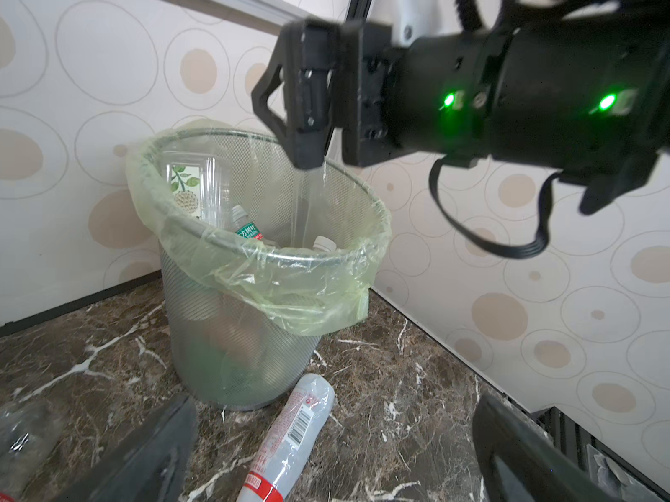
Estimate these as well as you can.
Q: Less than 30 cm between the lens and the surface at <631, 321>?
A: No
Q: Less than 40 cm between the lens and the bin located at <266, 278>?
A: Yes
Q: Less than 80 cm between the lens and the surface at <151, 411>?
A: Yes
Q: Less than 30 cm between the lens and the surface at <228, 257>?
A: Yes
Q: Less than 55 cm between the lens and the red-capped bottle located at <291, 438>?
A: Yes
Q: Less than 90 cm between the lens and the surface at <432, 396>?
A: Yes
